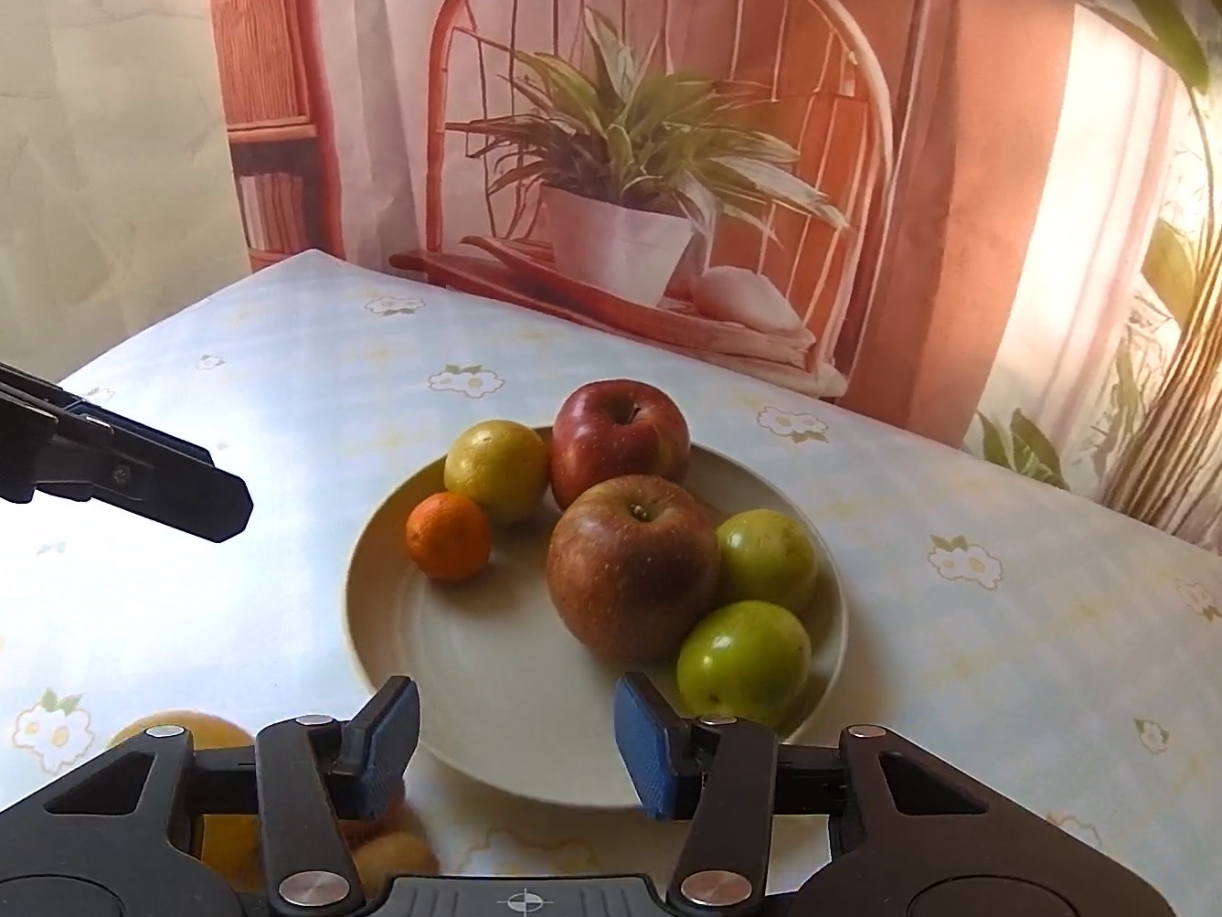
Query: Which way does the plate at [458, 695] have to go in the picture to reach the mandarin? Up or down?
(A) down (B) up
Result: B
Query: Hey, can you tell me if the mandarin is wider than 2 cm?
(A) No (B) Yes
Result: B
